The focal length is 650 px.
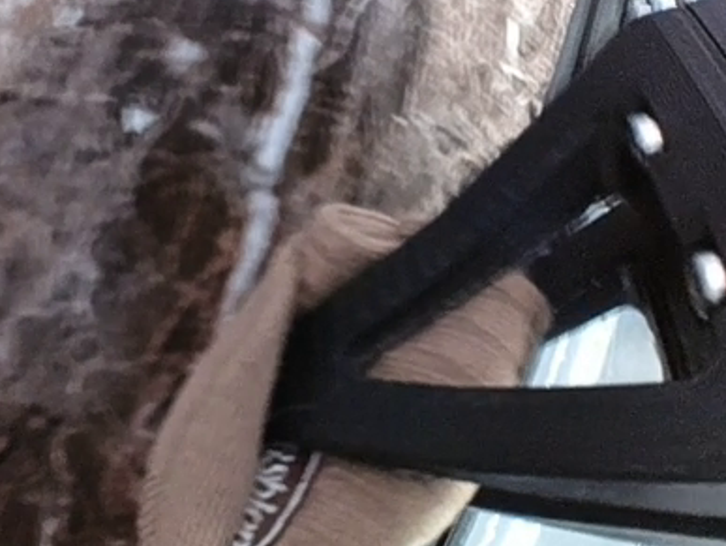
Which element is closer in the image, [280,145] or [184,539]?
[184,539]

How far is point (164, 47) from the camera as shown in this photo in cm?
7.8

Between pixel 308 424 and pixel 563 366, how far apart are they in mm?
153

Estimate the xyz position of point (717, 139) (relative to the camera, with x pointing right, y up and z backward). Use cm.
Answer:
(4.2, 1.5, -6.7)

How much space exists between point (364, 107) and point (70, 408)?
71 millimetres

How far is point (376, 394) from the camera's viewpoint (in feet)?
0.263

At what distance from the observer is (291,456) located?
0.269 ft

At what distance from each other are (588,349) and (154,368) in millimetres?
190

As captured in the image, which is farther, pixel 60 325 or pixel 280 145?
pixel 280 145

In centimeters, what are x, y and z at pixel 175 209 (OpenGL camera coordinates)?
(-2.5, 0.9, -8.4)

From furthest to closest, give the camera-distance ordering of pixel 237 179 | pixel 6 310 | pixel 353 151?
1. pixel 353 151
2. pixel 237 179
3. pixel 6 310

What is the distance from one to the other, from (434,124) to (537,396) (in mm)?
78

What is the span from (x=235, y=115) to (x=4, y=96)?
0.035 m

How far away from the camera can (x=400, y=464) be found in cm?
7.7

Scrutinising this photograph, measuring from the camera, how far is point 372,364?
0.288 ft

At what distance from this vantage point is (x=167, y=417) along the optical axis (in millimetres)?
87

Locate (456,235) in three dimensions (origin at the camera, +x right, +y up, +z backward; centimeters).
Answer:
(1.2, 0.5, -8.5)

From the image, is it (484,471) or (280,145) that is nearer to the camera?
(484,471)

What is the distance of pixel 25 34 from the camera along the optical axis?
6.2 centimetres

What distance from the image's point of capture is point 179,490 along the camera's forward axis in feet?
0.256

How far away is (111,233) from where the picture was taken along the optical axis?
0.077 m

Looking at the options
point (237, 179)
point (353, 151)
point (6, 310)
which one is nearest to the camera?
point (6, 310)
